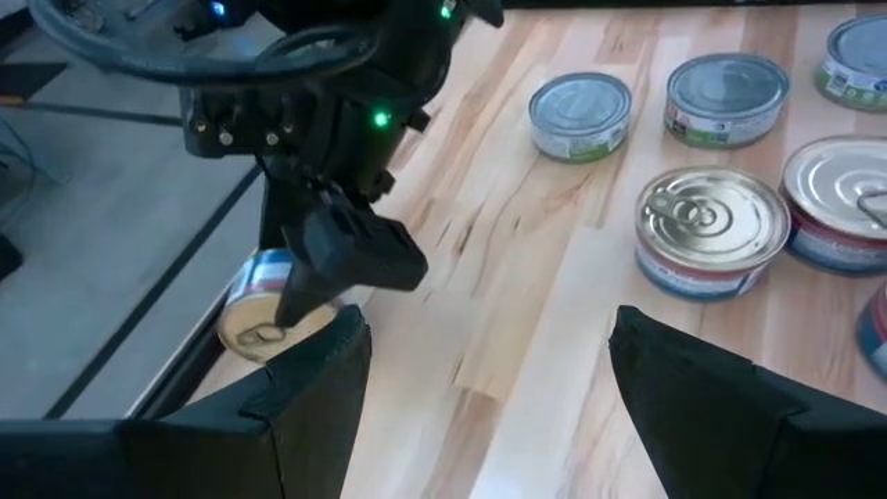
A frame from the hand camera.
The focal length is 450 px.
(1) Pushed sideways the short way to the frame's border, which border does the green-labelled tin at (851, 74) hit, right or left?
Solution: right
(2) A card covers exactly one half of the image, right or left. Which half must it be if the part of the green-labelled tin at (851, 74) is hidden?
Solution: right
